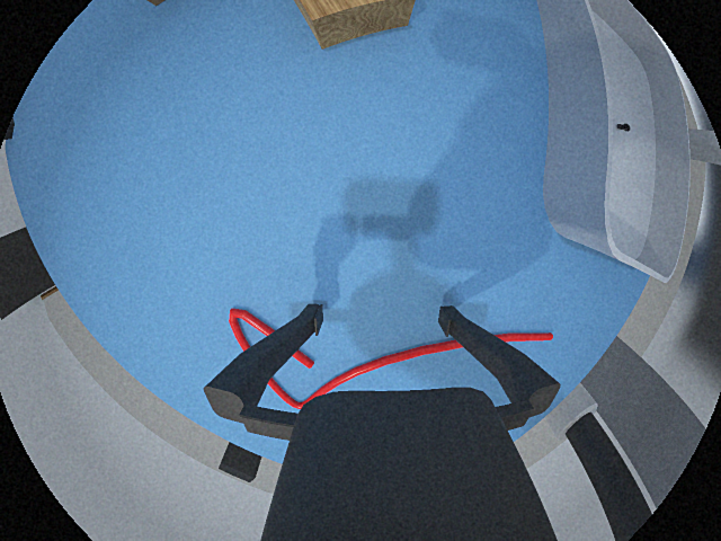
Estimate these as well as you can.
Operator: What's the distance to pixel (204, 313) from the camera position (metres)?
Robot: 0.156
Operator: Measure how far pixel (168, 338) and pixel (506, 260) are from each other. [metres]
Robot: 0.293
Operator: ok so pixel (353, 272) and pixel (168, 338), which one is further away from the camera in this shot
Robot: pixel (168, 338)
